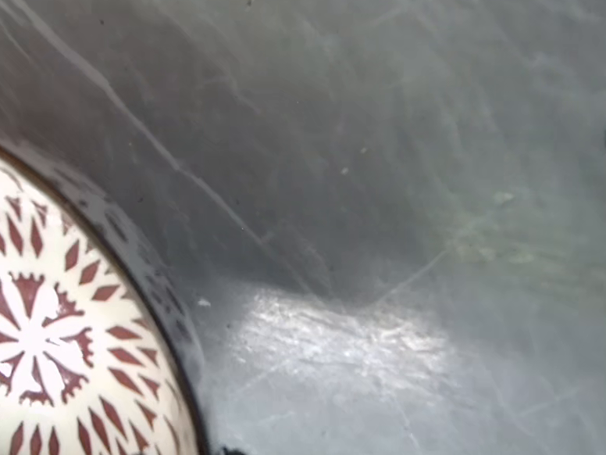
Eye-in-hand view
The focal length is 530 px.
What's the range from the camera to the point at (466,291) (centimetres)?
Estimated at 12.9 centimeters.
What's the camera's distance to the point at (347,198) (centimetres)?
Its depth is about 12.3 centimeters.
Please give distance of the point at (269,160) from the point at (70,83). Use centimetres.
About 5.1 centimeters, straight-line.
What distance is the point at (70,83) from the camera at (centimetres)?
The point at (70,83) sits about 11.5 centimeters away.
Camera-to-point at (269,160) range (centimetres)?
It's about 12.1 centimeters away.
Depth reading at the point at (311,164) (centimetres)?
Roughly 12.1 centimeters.
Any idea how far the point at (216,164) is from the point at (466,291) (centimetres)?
Roughly 6.2 centimeters in a straight line.
